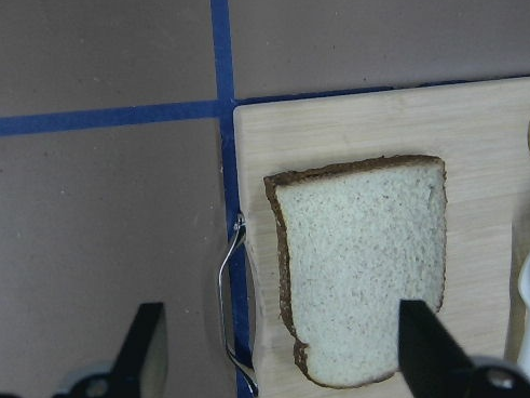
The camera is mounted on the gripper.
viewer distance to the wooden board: 297 millimeters
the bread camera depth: 295 millimeters
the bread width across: 103 millimeters
